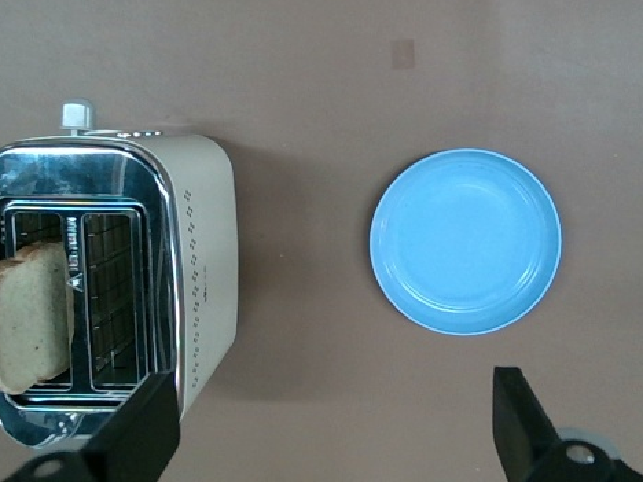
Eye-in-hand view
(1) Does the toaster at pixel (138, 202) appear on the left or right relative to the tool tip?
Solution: Left!
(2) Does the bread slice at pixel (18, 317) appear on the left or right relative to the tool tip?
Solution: Left!
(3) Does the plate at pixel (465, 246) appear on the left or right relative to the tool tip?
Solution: Right!
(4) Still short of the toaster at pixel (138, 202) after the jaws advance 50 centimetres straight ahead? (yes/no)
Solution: No
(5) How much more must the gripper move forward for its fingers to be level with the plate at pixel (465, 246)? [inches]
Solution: 16 inches from the fingertips.
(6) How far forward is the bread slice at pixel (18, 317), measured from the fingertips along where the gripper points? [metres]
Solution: Around 0.21 metres forward.
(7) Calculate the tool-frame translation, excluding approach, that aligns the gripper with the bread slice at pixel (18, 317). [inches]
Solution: It's 10 inches left and 2 inches down.
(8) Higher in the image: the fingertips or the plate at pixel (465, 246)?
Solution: The plate at pixel (465, 246) is higher in the image.
